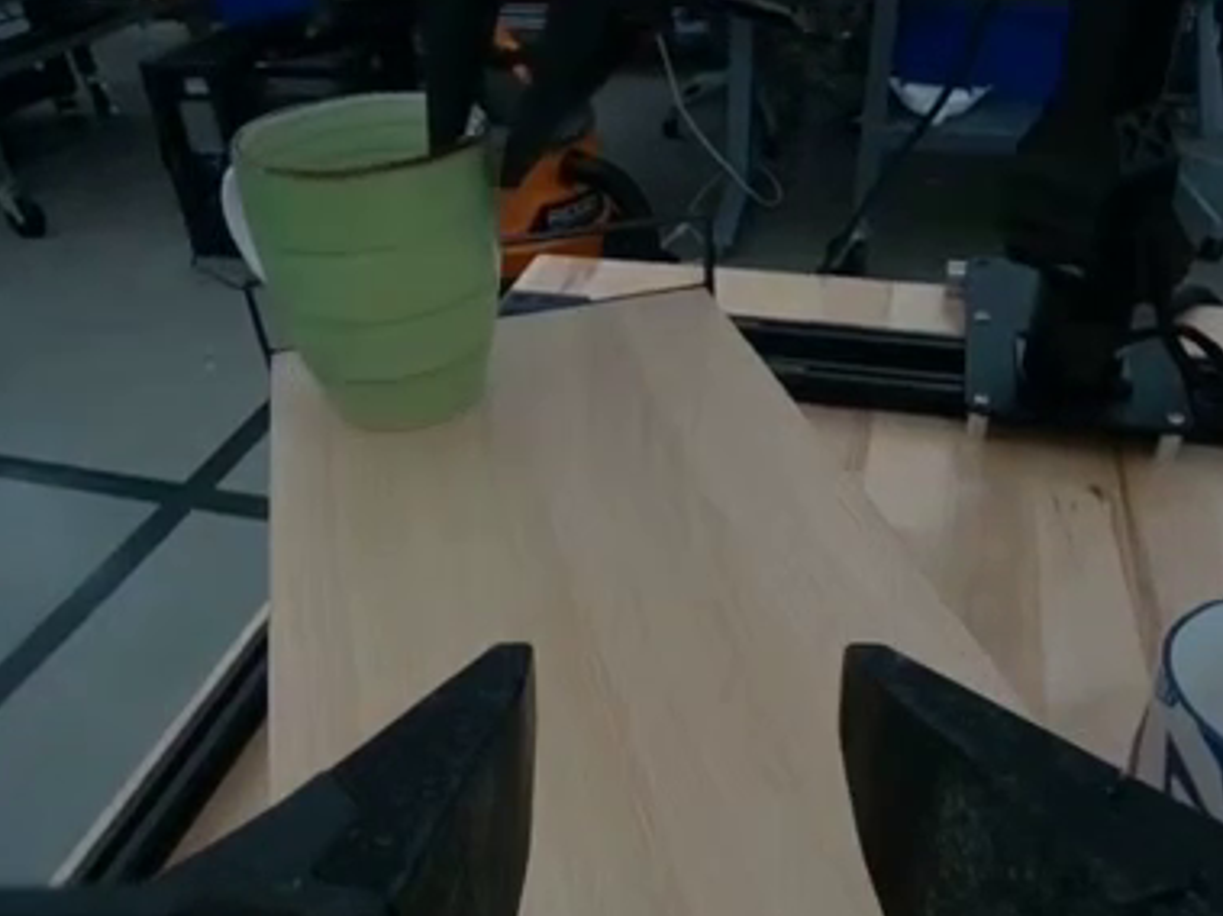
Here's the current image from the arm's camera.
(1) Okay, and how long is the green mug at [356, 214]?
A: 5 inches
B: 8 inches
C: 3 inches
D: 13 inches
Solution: A
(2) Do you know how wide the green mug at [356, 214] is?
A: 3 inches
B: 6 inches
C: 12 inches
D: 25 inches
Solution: A
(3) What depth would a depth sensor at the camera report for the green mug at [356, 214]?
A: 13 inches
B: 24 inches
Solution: A
